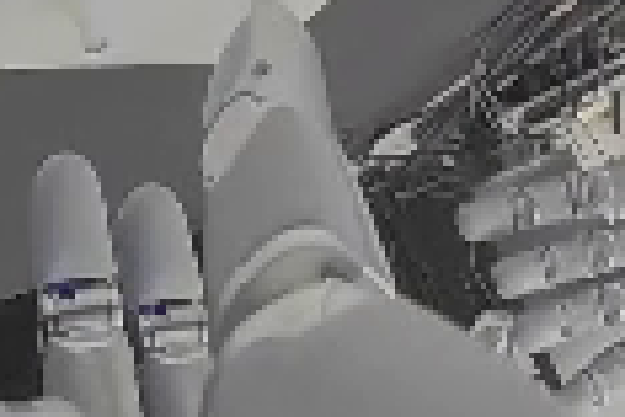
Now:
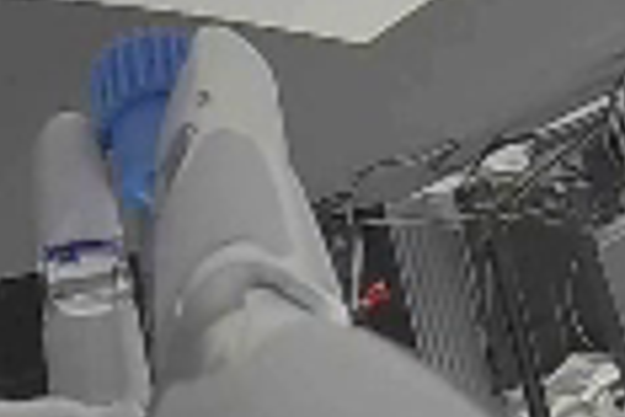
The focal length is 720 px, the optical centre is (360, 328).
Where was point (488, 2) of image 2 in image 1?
[345, 20]
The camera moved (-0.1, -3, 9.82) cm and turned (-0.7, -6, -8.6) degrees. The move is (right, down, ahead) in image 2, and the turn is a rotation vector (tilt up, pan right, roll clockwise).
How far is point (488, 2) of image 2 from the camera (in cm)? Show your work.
In image 1: (345, 20)
Lens distortion: too large to triangulate
Estimated depth ≈ 29.5 cm
